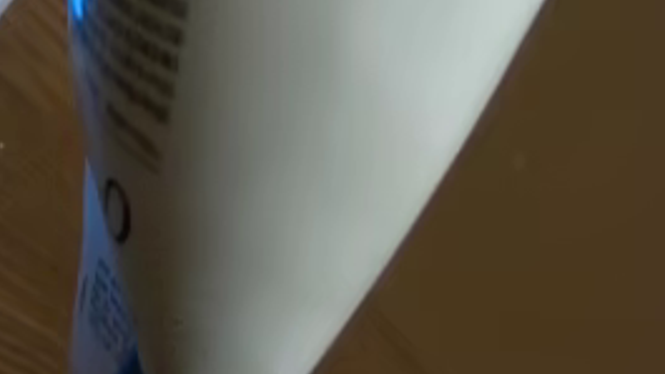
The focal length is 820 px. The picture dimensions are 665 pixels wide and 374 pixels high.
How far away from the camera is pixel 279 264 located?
68 millimetres

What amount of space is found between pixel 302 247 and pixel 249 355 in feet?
0.037

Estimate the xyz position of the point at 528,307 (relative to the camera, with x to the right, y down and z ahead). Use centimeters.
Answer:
(11.2, 6.9, 51.6)

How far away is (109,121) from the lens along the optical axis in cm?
6.8

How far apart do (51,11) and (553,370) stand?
438 mm

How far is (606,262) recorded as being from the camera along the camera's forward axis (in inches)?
18.19

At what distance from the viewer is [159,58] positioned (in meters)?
0.062

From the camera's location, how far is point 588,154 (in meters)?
0.390

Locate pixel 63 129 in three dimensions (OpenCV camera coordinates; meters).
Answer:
(-0.088, -0.019, 0.259)

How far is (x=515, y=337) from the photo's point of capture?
550 mm

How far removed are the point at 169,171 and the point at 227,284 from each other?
0.011m

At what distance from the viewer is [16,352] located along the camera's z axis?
240mm

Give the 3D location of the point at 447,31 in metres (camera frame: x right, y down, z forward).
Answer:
(0.009, -0.012, 0.063)

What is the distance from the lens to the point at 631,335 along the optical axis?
52.3cm

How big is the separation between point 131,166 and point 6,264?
0.188 m

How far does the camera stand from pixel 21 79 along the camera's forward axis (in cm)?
24.1
